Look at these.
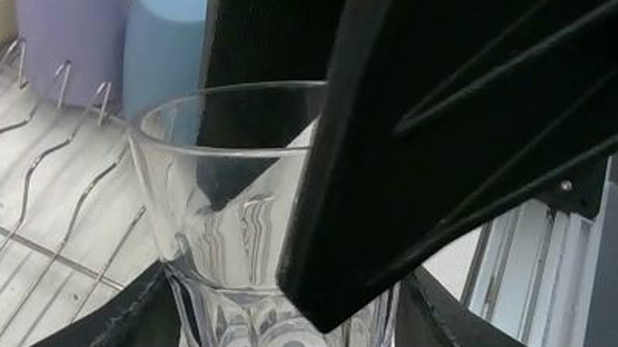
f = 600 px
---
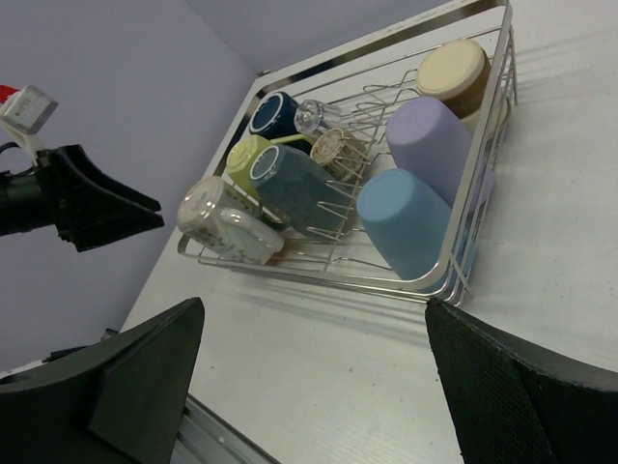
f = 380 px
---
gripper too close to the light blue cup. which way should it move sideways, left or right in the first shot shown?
Right
